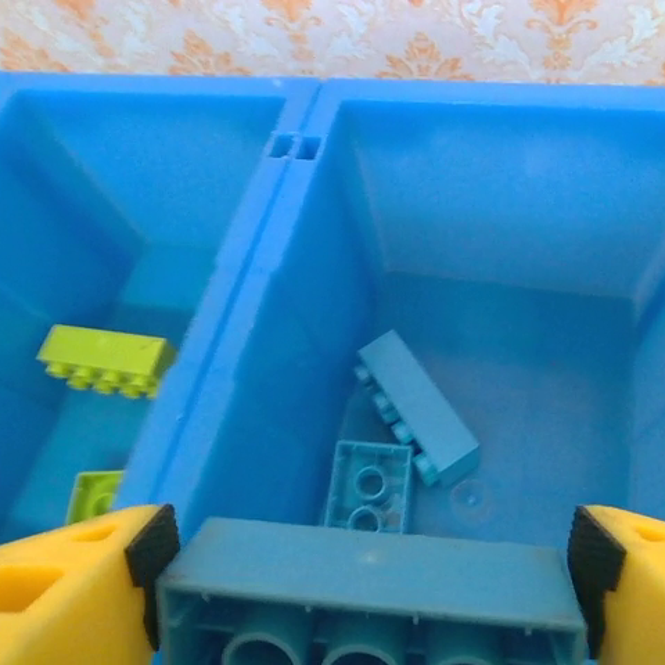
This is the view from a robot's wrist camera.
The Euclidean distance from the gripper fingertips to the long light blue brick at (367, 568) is one centimetre.
